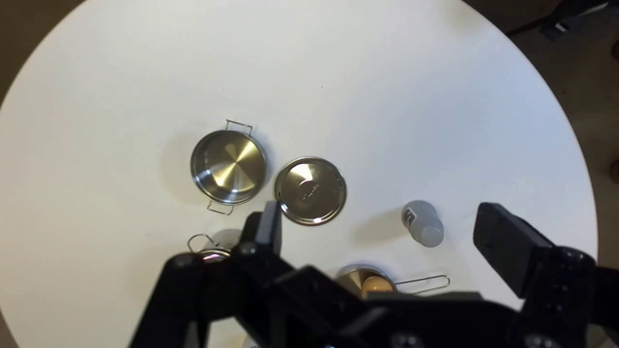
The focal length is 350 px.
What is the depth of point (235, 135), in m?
0.467
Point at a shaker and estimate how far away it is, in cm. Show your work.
Location: (422, 223)
Opposite edges: (409, 232), (437, 214)
Apparent size = sqrt((437 - 409)^2 + (232 - 214)^2) = 33 px
Real size: about 4.2 cm
Depth = focal length * real size / apparent size = 350 * 4.2 / 33 = 44.5 cm
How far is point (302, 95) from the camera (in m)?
0.459
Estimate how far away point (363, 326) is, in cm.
7.6
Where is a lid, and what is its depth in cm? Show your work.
Location: (310, 185)
Opposite edges: (295, 159), (326, 221)
Apparent size = sqrt((326 - 295)^2 + (221 - 159)^2) = 69 px
Real size: about 9.7 cm
Depth = focal length * real size / apparent size = 350 * 9.7 / 69 = 49.2 cm
